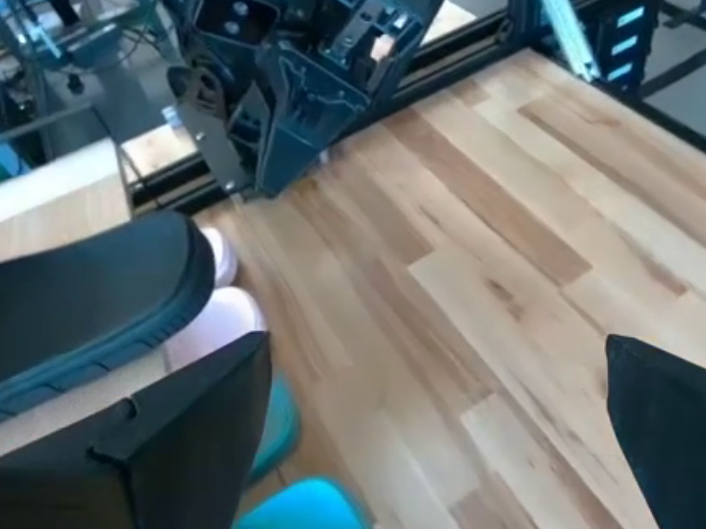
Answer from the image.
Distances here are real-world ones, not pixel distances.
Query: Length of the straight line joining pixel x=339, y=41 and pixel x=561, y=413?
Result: 29.5 centimetres
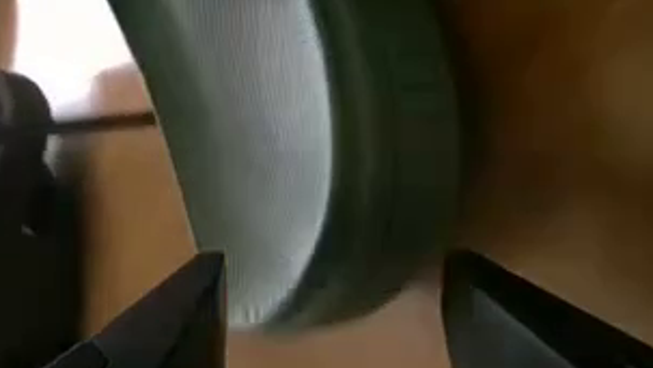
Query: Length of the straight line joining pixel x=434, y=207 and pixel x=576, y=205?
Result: 2.3 centimetres
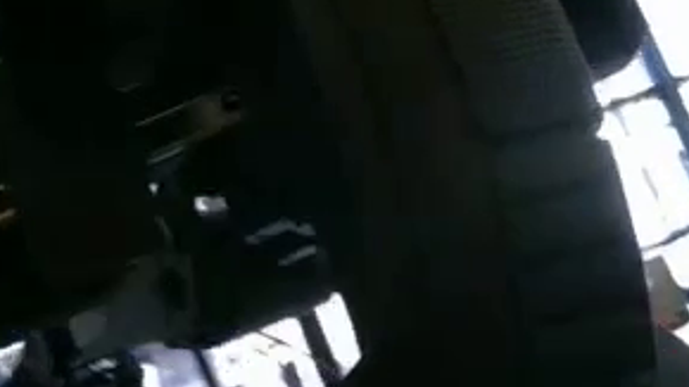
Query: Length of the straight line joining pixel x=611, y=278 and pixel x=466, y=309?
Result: 1.3 centimetres
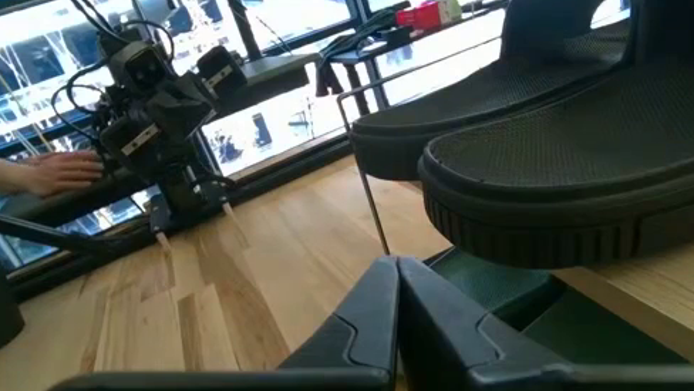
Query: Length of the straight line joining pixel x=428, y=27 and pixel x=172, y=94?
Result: 236.6 centimetres
